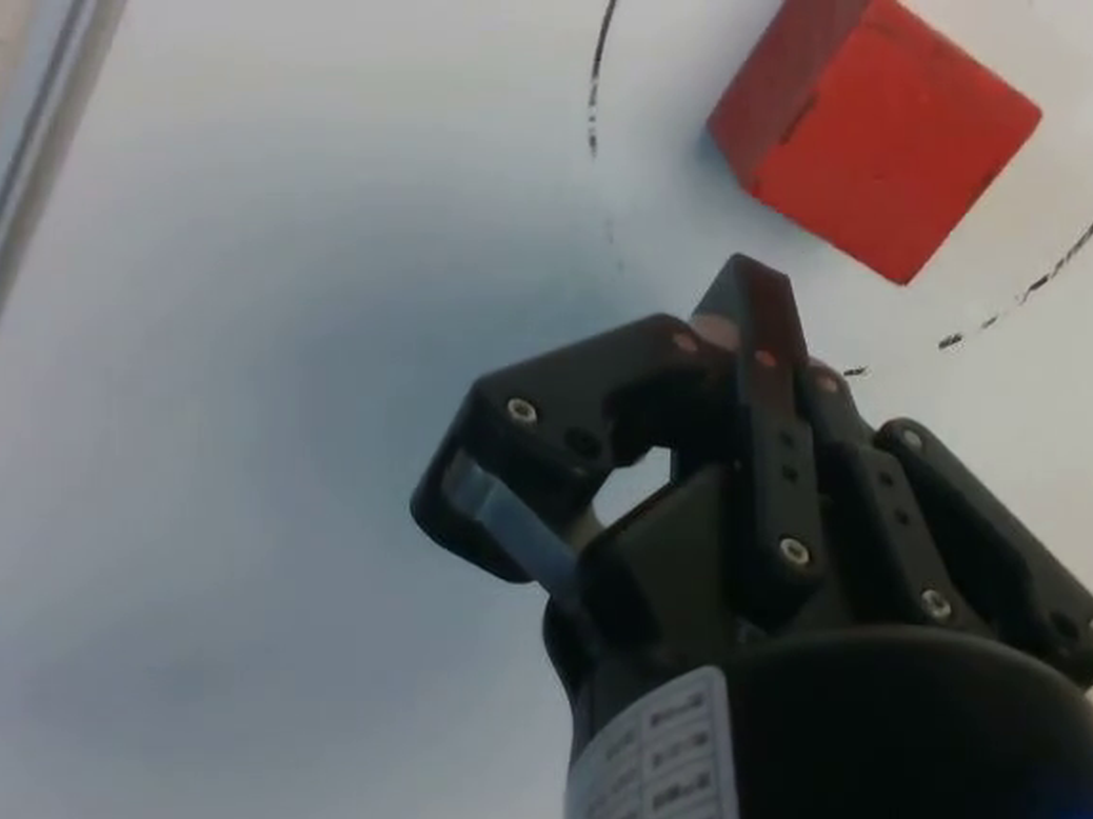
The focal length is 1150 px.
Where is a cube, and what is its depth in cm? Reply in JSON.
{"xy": [876, 130], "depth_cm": 25.9}
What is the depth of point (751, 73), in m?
0.290
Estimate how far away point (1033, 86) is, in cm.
31.1
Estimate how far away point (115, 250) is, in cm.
30.9
